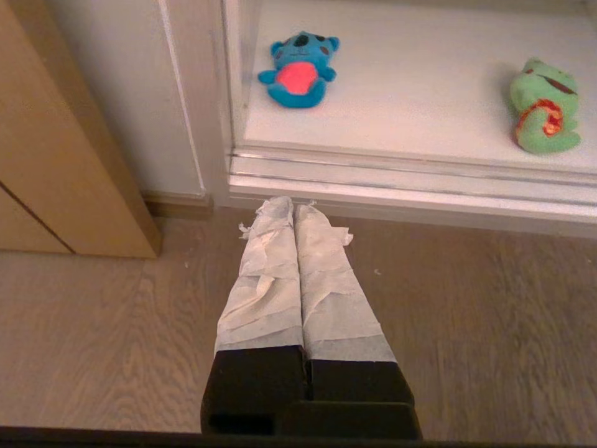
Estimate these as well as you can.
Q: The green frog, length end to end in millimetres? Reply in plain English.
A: 177mm end to end.
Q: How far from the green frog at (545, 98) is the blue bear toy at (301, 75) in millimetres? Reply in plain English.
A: That's roughly 436mm.
